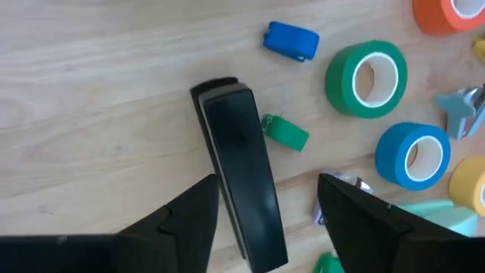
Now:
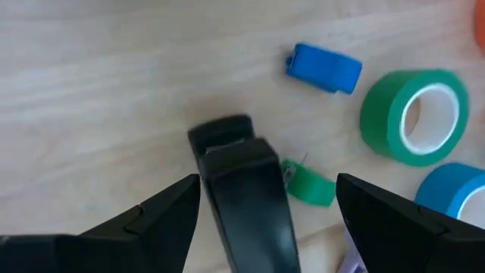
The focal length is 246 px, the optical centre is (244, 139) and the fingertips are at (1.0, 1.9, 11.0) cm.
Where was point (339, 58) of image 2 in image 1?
[300, 31]
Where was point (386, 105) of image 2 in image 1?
[341, 69]
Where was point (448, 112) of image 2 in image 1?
[390, 75]
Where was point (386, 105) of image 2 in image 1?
[340, 69]
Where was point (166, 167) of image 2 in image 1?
[173, 117]
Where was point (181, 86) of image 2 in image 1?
[183, 56]
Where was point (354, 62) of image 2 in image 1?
[312, 33]
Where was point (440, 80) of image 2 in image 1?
[381, 49]
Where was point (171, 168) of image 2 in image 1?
[177, 118]
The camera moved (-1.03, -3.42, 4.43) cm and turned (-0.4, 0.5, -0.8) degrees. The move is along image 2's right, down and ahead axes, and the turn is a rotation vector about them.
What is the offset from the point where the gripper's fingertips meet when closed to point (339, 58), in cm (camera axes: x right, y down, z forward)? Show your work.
Match in image 1: (300, 31)
Lens distortion: small
With the camera's turn undone = (300, 31) rotated by (0.4, -0.5, 0.8) degrees = (299, 30)
Parallax in x = 299 − 339 = -40 px
Pixels from centre = 299 − 244 = 55 px
Depth = (focal length × move right − pixels from centre × move ahead) ÷ parallax = (246 × (-1.03) − 55 × 4.43) ÷ (-40) = (-253.38 − 243.65) ÷ (-40) = -497.03 ÷ (-40) = 12.4 cm
Right of the camera = (x − centre x) × depth ÷ focal length = (339 − 244) × 12.4 ÷ 246 = 4.8 cm
Down from the camera = (y − centre y) × depth ÷ focal length = (58 − 139) × 12.4 ÷ 246 = -4.1 cm
Offset = (right, down, depth) − fingertips = (4.8, -4.1, 12.4) − (1.0, 1.9, 11.0) = (3.8, -6.0, 1.4) cm
Would closing now pinch that exact spot? no
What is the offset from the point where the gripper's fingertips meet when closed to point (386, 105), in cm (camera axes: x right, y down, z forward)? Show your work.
Match in image 1: (341, 69)
Lens distortion: small
With the camera's turn undone = (341, 69) rotated by (0.4, -0.5, 0.8) degrees = (340, 69)
Parallax in x = 340 − 386 = -46 px
Pixels from centre = 340 − 244 = 96 px
Depth = (focal length × move right − pixels from centre × move ahead) ÷ parallax = (246 × (-1.03) − 96 × 4.43) ÷ (-46) = (-253.38 − 425.28) ÷ (-46) = -678.66 ÷ (-46) = 14.8 cm
Right of the camera = (x − centre x) × depth ÷ focal length = (386 − 244) × 14.8 ÷ 246 = 8.5 cm
Down from the camera = (y − centre y) × depth ÷ focal length = (105 − 139) × 14.8 ÷ 246 = -2.0 cm
Offset = (right, down, depth) − fingertips = (8.5, -2.0, 14.8) − (1.0, 1.9, 11.0) = (7.5, -3.9, 3.8) cm
Would closing now pinch that exact spot? no
